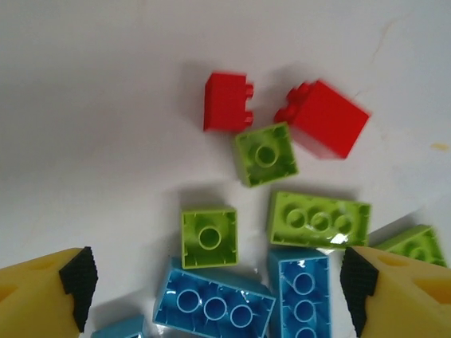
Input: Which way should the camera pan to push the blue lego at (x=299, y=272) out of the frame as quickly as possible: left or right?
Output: left
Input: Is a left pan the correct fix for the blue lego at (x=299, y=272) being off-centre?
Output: no
